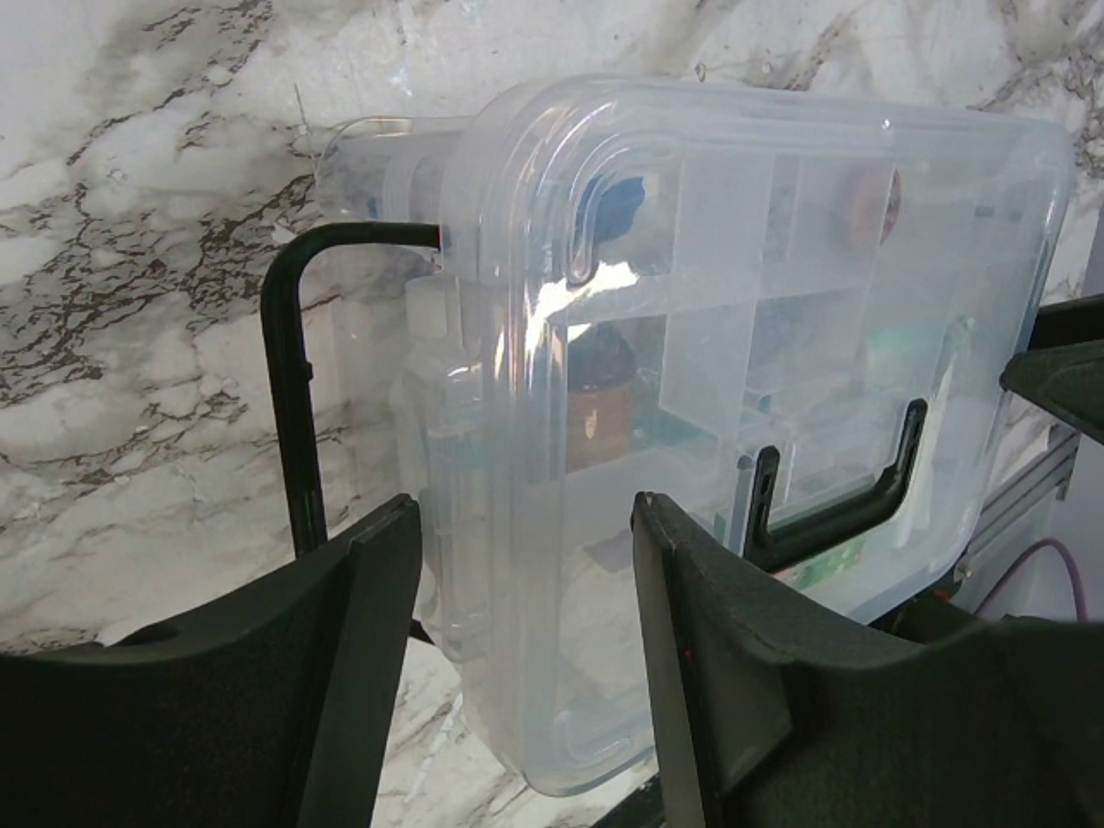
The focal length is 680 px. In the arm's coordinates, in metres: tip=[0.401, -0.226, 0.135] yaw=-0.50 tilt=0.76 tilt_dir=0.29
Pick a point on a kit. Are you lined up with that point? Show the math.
Kit: pixel (777, 311)
Going straight down, the gripper lands at: (525, 507)
Gap right in the picture ≈ 0.056 m
Gap up in the picture ≈ 0.040 m
Picture right, in the arm's axes = (cos(yaw), sin(yaw)) = (cos(-0.50), sin(-0.50)) = (0.878, -0.479)
Picture up, in the arm's axes = (-sin(yaw), cos(yaw)) = (0.479, 0.878)
Move = gap right × picture right + gap up × picture up = 0.056 × (0.878, -0.479) + 0.040 × (0.479, 0.878) = (0.068, 0.008) m
Goal = tip + move = (0.401, -0.226) + (0.068, 0.008) = (0.469, -0.218) m
Length of the move = √(0.068² + 0.008²) = 0.068 m
Lined up (within 0.02 m)? 0.068 ≥ 0.02, so no
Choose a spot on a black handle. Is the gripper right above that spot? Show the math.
Black handle: pixel (837, 501)
Going straight down, the gripper lands at: (525, 507)
Gap right in the picture ≈ 0.099 m
Gap up in the picture ≈ -0.022 m
Picture right, in the arm's axes = (cos(yaw), sin(yaw)) = (cos(-0.50), sin(-0.50)) = (0.878, -0.479)
Picture up, in the arm's axes = (-sin(yaw), cos(yaw)) = (0.479, 0.878)
Move = gap right × picture right + gap up × picture up = 0.099 × (0.878, -0.479) + (-0.022) × (0.479, 0.878) = (0.076, -0.067) m
Goal = tip + move = (0.401, -0.226) + (0.076, -0.067) = (0.477, -0.293) m
Length of the move = √(0.076² + (-0.067)²) = 0.101 m
Lined up (within 0.02 m)? 0.101 ≥ 0.02, so no
